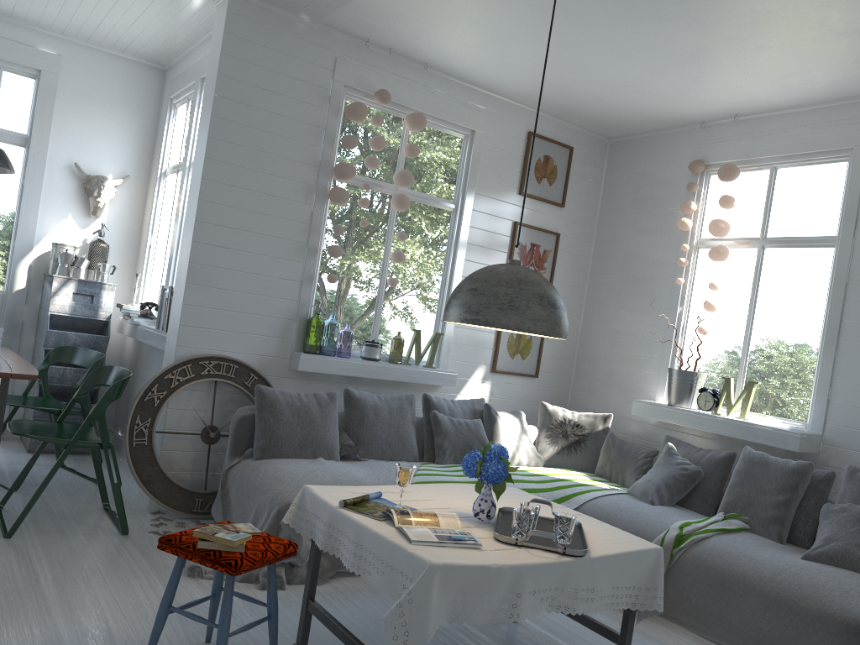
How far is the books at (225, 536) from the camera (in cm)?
298.2
